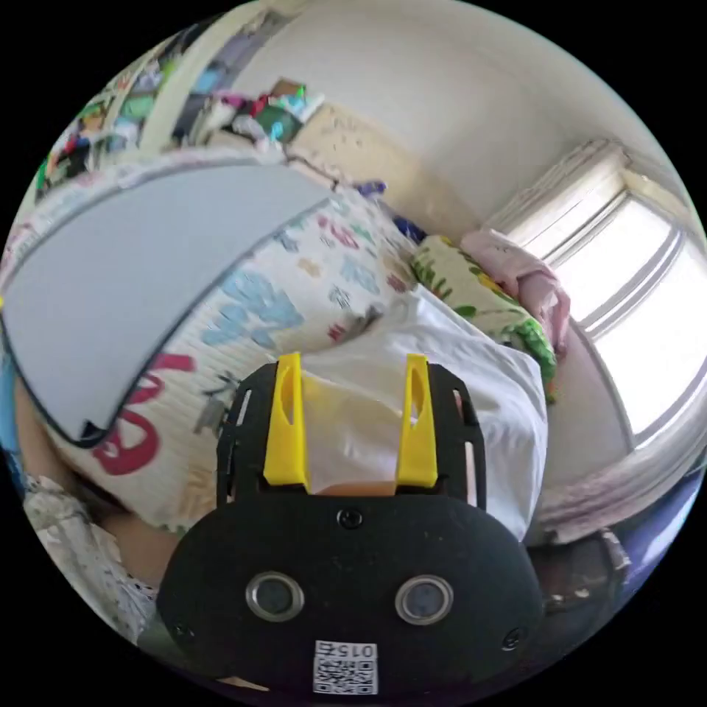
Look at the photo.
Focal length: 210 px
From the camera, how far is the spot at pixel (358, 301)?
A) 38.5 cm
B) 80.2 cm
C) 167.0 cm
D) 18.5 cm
B)

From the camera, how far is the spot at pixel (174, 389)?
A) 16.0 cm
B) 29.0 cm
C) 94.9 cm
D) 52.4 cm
B)

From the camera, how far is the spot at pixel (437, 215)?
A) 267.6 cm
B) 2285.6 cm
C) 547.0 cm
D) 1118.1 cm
A)

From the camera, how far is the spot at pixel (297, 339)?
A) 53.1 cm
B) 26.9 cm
A)

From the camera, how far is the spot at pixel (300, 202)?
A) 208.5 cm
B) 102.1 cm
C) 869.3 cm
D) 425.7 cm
B)

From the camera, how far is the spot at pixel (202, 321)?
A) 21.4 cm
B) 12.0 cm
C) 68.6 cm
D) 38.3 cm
D)

